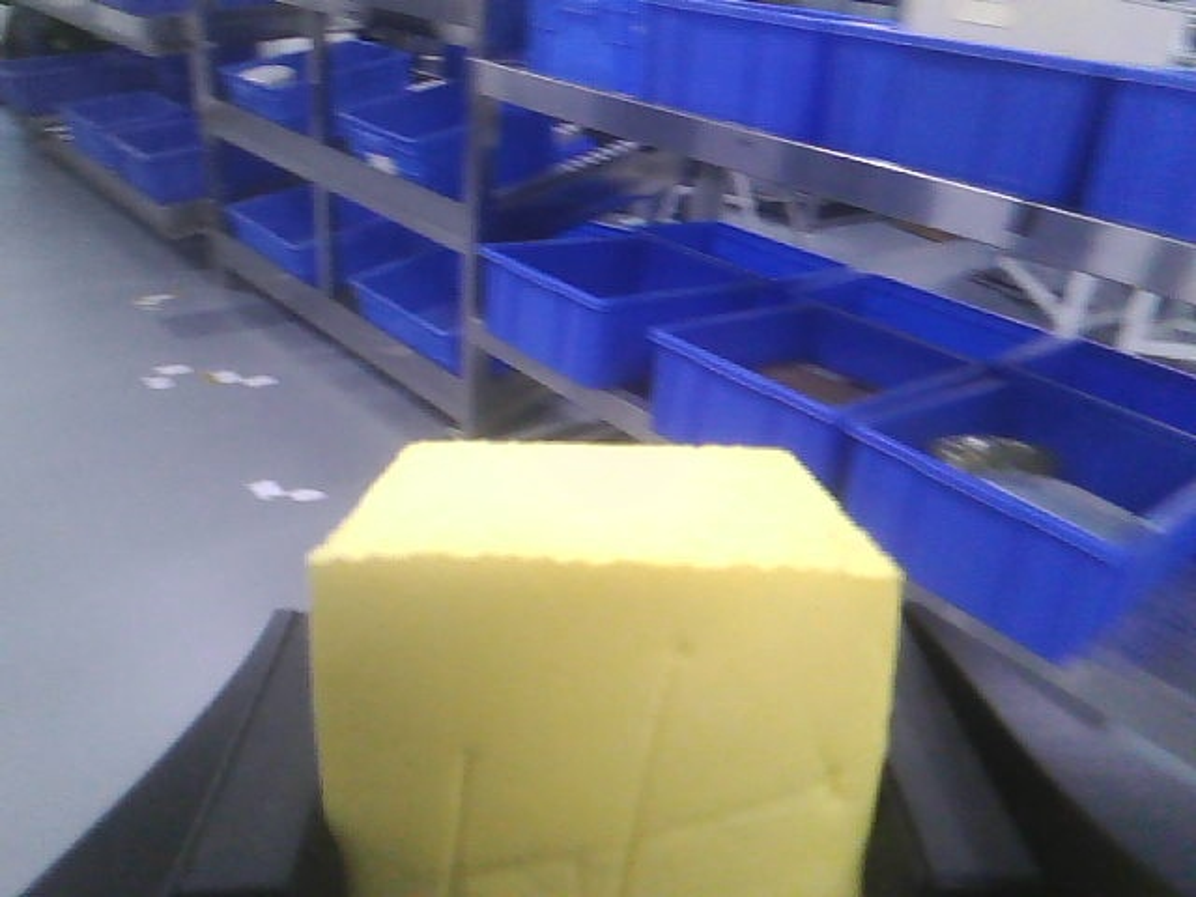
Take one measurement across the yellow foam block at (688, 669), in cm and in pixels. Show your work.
True size ≈ 5.3 cm
Edge pixels: (313, 669), (894, 669)
Size in pixels = 894 - 313 = 581 px
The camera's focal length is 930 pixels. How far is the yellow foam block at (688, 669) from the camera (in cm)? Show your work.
Depth = focal length × true size / size in pixels = 930 × 5.3 / 581 = 8.5 cm
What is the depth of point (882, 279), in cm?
182.3
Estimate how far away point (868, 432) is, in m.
1.182
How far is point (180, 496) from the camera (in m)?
1.840
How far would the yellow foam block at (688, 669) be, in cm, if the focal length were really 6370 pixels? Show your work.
Depth = focal length × true size / size in pixels = 6370 × 5.3 / 581 = 58.1 cm
